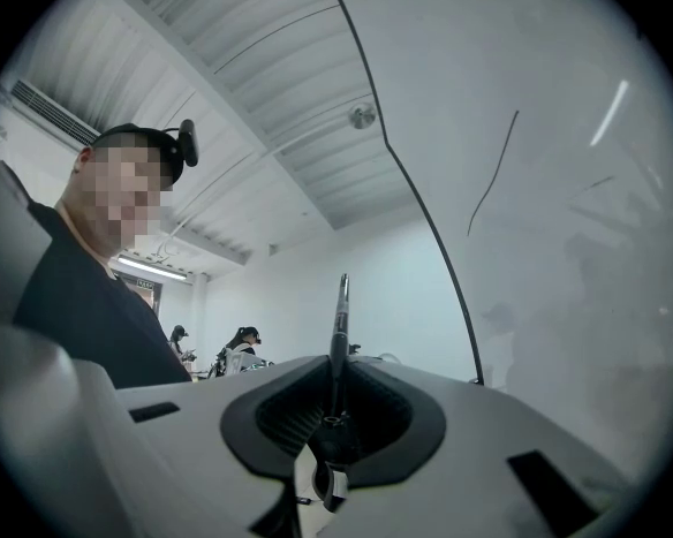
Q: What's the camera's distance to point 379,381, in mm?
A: 72 millimetres
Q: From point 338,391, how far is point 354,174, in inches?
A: 88.7 inches
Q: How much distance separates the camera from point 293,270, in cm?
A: 265.6 centimetres
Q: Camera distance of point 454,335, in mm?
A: 1492 millimetres
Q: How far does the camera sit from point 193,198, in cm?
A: 181.3 centimetres
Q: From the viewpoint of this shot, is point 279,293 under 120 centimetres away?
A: No
